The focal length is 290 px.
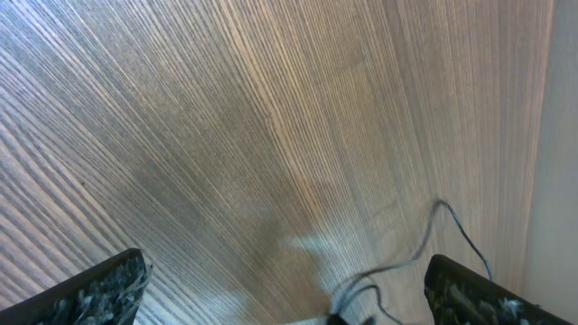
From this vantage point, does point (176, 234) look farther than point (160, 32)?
Yes

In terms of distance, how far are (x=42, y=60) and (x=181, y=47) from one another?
69 millimetres

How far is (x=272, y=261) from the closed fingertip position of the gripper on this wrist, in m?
0.185

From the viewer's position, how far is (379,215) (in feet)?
1.060

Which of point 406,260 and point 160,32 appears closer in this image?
point 160,32

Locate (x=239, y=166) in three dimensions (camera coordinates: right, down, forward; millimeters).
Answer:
(-38, 2, 222)

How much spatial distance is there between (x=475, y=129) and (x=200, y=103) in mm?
329

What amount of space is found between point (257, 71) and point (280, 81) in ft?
0.063

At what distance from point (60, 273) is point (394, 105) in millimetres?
293

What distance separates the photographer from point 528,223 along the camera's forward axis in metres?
0.544

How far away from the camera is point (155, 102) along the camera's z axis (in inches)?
7.11

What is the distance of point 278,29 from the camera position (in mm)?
201

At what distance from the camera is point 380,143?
0.939ft

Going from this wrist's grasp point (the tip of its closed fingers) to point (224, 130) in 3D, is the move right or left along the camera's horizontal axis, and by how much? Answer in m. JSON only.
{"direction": "left", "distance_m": 0.045}

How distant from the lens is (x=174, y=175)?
20.2 cm

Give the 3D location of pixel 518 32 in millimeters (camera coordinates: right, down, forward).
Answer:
(261, -149, 330)

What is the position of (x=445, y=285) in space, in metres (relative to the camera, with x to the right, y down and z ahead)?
(0.046, 0.036, 0.085)

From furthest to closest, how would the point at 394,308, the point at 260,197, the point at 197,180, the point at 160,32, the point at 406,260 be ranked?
the point at 394,308
the point at 406,260
the point at 260,197
the point at 197,180
the point at 160,32

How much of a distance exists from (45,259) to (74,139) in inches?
3.17

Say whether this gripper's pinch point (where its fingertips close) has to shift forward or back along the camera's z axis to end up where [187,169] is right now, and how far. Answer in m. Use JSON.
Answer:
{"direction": "forward", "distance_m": 0.109}

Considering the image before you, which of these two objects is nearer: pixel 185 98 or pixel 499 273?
pixel 185 98

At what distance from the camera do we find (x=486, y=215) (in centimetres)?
45.0

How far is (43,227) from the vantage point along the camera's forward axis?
17.5 centimetres

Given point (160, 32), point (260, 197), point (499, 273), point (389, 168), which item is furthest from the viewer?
point (499, 273)

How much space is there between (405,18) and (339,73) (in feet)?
0.264

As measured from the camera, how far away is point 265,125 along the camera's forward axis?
221mm

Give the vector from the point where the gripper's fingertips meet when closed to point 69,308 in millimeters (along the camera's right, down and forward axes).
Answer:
(-47, -2, -33)
